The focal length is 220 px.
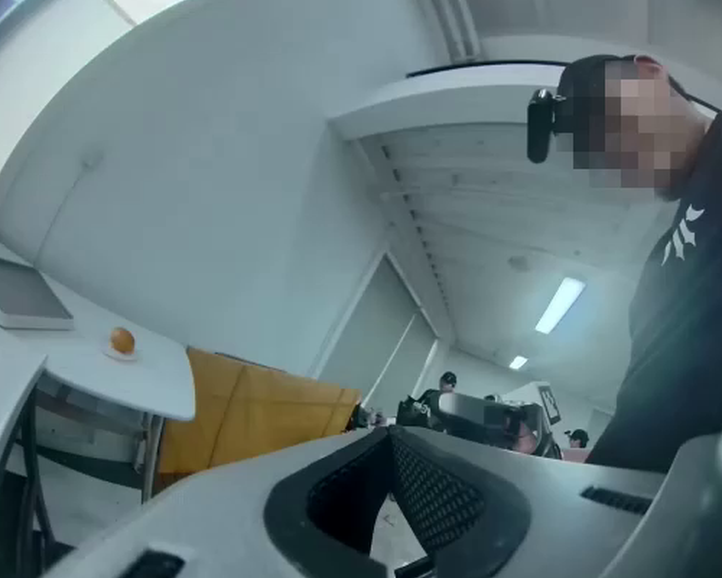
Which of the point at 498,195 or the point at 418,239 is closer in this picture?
the point at 498,195

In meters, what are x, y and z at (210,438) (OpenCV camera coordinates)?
(-1.030, 0.956, 1.096)

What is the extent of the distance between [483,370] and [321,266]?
4.458 metres

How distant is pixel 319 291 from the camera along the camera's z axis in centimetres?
176.8

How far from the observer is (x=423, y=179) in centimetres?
180.4

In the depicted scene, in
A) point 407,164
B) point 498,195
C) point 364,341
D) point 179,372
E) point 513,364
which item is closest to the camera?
point 179,372

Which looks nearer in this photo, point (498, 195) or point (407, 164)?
point (498, 195)

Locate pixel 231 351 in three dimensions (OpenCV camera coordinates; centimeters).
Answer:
(-85.8, 39.4, 129.4)

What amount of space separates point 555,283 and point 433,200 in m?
1.510

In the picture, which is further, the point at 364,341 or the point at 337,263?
the point at 364,341

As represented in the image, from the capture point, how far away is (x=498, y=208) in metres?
1.587

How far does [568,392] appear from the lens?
10.678ft

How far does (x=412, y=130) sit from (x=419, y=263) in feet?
5.045

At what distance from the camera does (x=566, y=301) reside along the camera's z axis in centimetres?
146.9

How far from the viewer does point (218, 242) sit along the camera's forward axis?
3.664 feet

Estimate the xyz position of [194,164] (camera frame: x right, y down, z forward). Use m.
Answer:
(-0.844, -0.654, 0.911)

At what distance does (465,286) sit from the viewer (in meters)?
2.863

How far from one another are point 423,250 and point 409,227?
473mm

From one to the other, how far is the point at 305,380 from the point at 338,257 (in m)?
1.081

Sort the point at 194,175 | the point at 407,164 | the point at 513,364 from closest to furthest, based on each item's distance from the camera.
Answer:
the point at 194,175 < the point at 407,164 < the point at 513,364

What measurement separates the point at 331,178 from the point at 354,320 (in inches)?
57.86

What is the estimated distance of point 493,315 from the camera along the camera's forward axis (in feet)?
9.915

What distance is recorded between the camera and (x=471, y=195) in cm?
165.5
